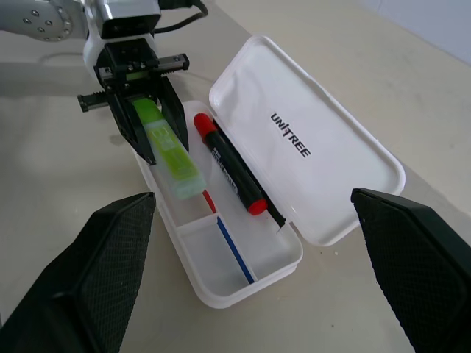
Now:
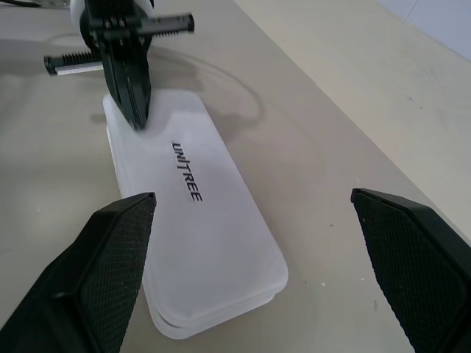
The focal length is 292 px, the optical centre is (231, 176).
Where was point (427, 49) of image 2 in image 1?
[400, 38]
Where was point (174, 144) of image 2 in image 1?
moved
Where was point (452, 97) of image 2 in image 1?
[427, 81]
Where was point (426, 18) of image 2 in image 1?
[396, 9]
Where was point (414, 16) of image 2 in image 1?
[385, 8]
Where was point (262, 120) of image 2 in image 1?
hidden
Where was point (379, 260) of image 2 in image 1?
on the gripper
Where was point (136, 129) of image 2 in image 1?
moved
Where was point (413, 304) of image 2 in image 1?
on the gripper
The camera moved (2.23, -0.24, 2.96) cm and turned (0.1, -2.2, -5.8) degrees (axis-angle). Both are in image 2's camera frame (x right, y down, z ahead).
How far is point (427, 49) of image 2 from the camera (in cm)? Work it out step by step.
Match in image 1: (400, 38)
Lens distortion: small
Corrected for the turn = (400, 38) rotated by (-0.1, 2.2, 5.8) degrees = (429, 54)
Shift in y = 54 - 49 = 5 px, too small to triangulate
Estimated depth: about 53.8 cm
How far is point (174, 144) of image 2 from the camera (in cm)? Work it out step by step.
Match in image 1: it moved, so can't triangulate
Estimated depth: about 23.2 cm
